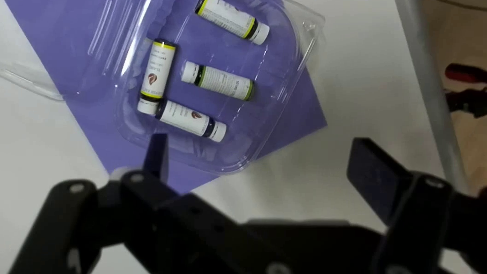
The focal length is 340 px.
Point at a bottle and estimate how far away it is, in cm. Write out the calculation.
Location: (188, 119)
Edge pixels: (157, 107), (225, 134)
Size in the image = √((225 − 157)² + (134 − 107)²) = 73 px
True size ≈ 8.0 cm
Depth = focal length × true size ÷ size in the image = 340 × 8.0 ÷ 73 = 37.3 cm
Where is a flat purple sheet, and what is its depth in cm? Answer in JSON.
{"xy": [302, 113], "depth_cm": 40.1}
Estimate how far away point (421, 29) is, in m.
0.392
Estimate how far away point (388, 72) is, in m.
0.399
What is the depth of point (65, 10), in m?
0.352
